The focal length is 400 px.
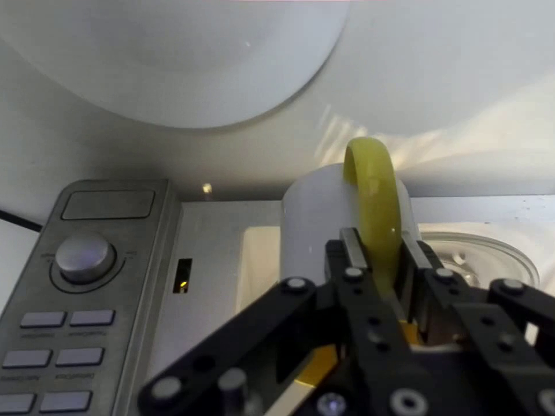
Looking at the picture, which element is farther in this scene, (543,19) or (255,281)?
(255,281)

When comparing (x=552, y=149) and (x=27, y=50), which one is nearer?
(x=27, y=50)

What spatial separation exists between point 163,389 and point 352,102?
230 millimetres

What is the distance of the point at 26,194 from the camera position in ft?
1.106

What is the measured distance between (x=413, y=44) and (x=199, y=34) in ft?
0.421

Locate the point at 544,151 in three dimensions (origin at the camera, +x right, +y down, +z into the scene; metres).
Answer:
(0.212, -0.045, 0.304)

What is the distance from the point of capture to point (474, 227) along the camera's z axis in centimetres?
30.6

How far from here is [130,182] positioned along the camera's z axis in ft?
0.985

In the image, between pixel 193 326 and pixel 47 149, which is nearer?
pixel 193 326

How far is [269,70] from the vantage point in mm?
243

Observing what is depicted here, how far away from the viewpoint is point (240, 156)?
30.7cm

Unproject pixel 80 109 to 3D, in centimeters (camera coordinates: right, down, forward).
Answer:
(-13.2, -6.7, 27.4)

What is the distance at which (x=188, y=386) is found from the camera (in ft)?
0.272

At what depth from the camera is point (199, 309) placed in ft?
0.857

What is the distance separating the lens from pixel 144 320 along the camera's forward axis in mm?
237

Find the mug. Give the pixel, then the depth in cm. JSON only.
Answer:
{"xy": [318, 214], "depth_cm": 19.6}

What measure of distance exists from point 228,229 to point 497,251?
21.9cm

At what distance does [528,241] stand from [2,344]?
37.4 cm

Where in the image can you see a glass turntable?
(479, 253)
